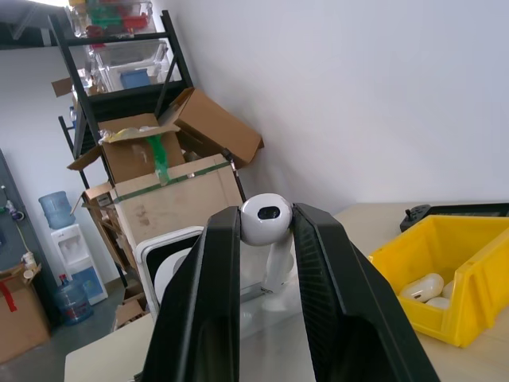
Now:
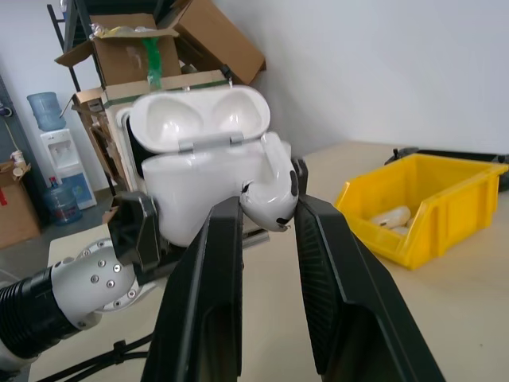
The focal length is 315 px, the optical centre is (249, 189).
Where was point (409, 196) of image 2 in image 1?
[435, 260]
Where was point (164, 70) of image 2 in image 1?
[169, 162]
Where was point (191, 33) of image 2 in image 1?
[190, 125]
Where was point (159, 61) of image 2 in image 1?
[164, 155]
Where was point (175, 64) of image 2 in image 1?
[178, 155]
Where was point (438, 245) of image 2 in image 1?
[485, 316]
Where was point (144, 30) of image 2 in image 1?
[148, 129]
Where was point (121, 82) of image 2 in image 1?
[129, 178]
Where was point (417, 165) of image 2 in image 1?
[437, 227]
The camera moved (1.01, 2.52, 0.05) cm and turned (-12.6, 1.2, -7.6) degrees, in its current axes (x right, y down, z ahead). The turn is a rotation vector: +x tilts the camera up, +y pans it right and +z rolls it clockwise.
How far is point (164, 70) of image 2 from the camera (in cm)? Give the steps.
In image 1: (169, 162)
Lens distortion: small
Without the rotation = (169, 162) rotated by (12.6, -1.2, 7.6) degrees = (167, 78)
Parallax in y = 78 − 70 = 8 px, too small to triangulate
Depth by eye ≈ 101.9 cm
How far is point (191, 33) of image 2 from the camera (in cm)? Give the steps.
In image 1: (190, 125)
Lens distortion: small
Without the rotation = (190, 125) rotated by (12.6, -1.2, 7.6) degrees = (193, 39)
Parallax in y = 39 − 33 = 6 px, too small to triangulate
Depth by eye ≈ 100.8 cm
